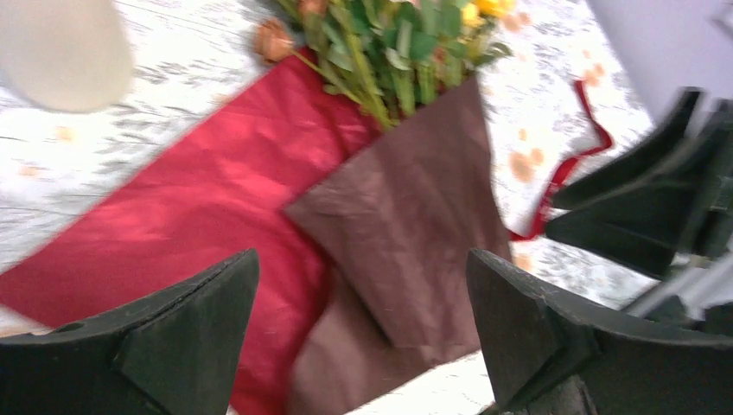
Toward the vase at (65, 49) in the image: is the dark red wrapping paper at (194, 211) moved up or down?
up
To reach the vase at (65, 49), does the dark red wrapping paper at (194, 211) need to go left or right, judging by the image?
left
